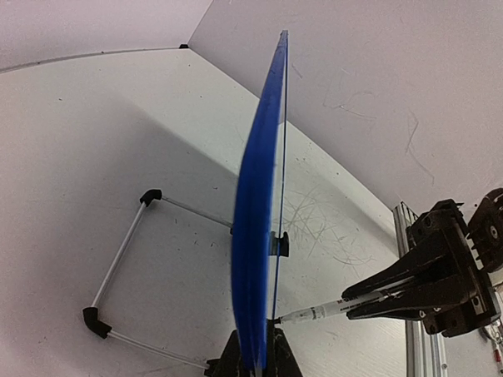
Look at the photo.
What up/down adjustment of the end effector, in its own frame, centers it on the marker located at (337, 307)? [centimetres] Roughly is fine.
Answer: down by 5 cm
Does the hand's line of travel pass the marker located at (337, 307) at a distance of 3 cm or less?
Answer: nope
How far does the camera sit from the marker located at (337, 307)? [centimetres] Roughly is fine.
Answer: about 17 cm
